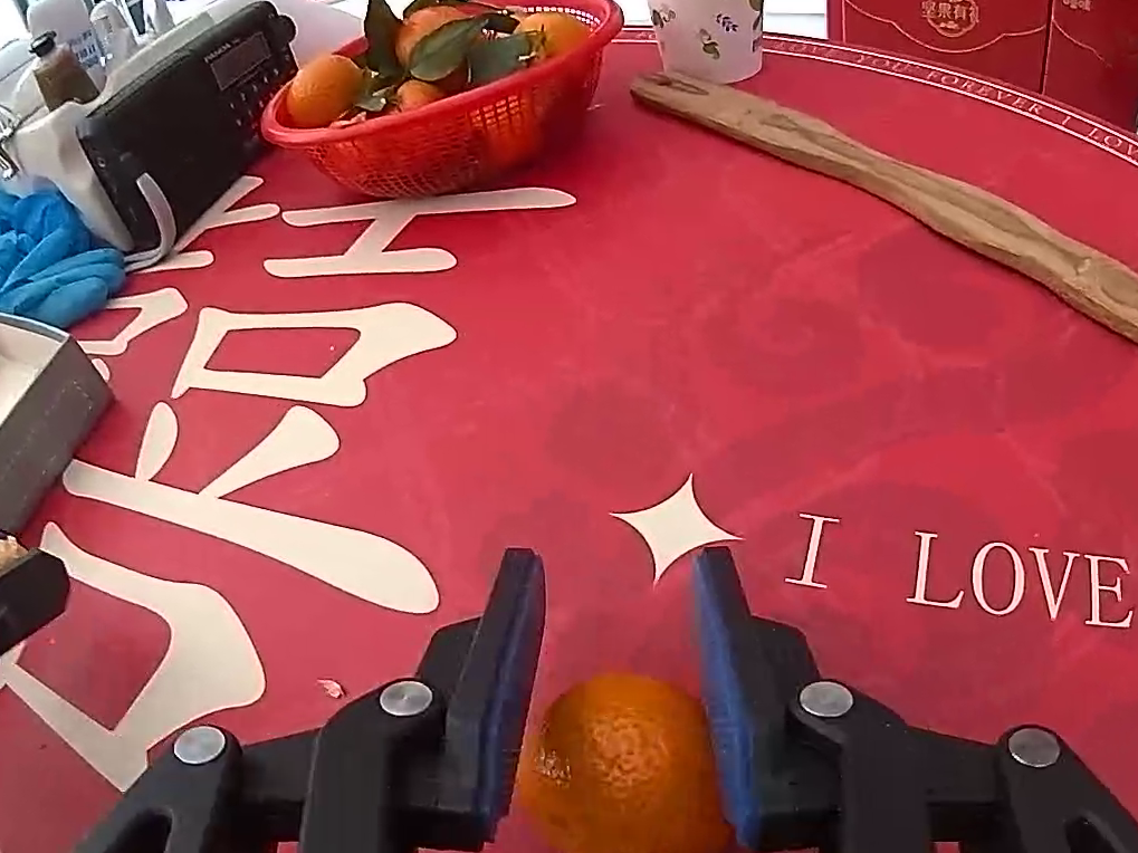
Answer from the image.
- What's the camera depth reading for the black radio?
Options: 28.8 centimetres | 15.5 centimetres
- 28.8 centimetres
